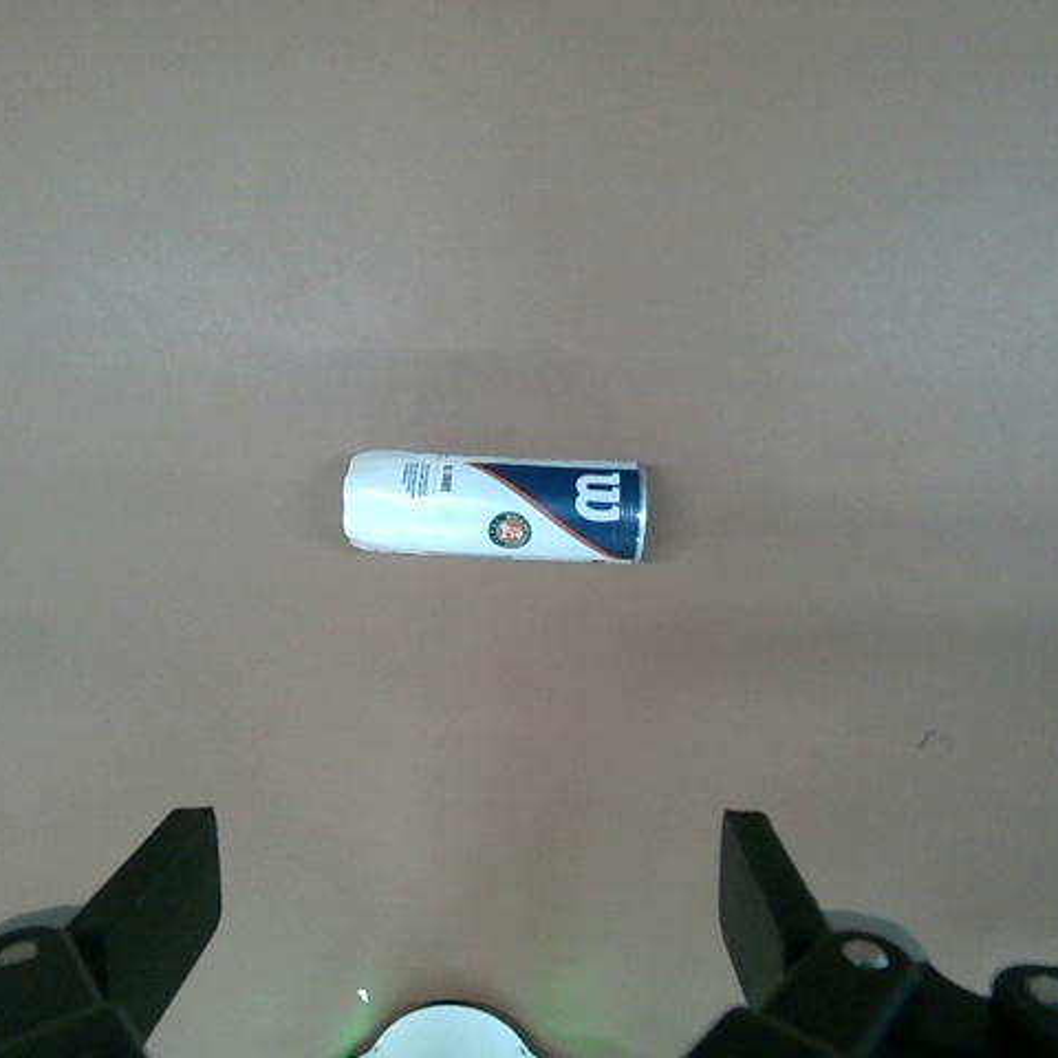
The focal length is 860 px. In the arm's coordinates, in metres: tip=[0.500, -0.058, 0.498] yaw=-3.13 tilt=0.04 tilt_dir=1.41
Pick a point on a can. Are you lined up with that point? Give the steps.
Can: pixel (411, 501)
Where the gripper would land: (513, 546)
Offset right in the picture ≈ -0.070 m
Offset up in the picture ≈ 0.033 m
Picture right, in the arm's axes = (cos(yaw), sin(yaw)) = (cos(-3.13), sin(-3.13)) = (-1.000, -0.012)
Picture up, in the arm's axes = (-sin(yaw), cos(yaw)) = (0.012, -1.000)
Move = offset right · picture right + offset up · picture up = -0.070 · (-1.000, -0.012) + 0.033 · (0.012, -1.000) = (0.070, -0.032) m
New position = tip + move = (0.500, -0.058) + (0.070, -0.032) = (0.570, -0.090) m
Distance to move = √(0.070² + (-0.032)²) = 0.077 m
Lined up (within 0.02 m)? 0.077 ≥ 0.02, so no
